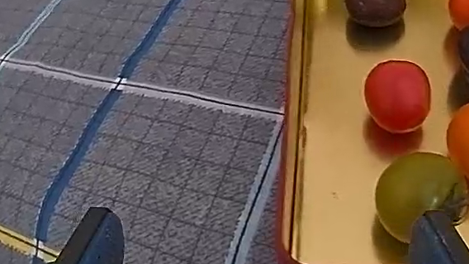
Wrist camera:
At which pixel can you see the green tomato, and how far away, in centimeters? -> (414, 193), 17.8 cm
